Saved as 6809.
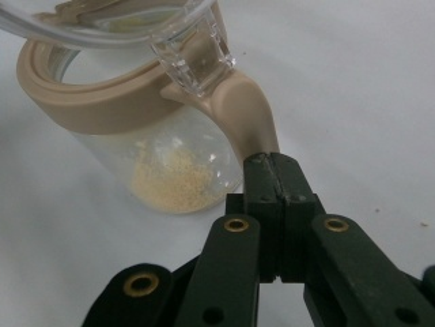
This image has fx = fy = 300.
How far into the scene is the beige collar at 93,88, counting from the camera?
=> approx. 0.099 m
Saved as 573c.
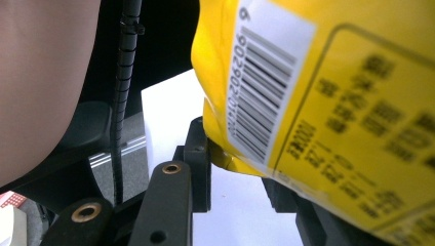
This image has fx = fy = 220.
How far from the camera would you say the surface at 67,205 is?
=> approx. 0.316 m
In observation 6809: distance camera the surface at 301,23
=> approx. 0.227 m
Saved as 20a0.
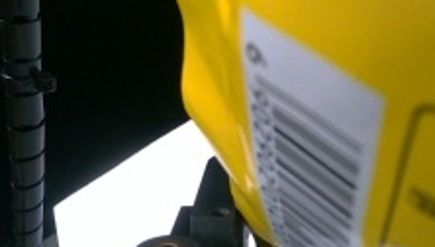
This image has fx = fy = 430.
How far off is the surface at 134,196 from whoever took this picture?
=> approx. 0.338 m
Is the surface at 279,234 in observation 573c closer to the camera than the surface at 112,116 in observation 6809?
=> no
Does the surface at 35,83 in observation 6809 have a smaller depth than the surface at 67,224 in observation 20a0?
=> yes
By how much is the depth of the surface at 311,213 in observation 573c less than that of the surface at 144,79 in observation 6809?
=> 0.024 m
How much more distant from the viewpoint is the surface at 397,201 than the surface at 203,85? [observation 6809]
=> approx. 0.059 m
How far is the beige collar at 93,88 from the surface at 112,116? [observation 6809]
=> approx. 0.011 m
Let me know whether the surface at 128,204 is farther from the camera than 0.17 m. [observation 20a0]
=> yes
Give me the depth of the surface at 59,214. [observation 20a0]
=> approx. 0.363 m
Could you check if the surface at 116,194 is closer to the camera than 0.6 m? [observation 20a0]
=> yes
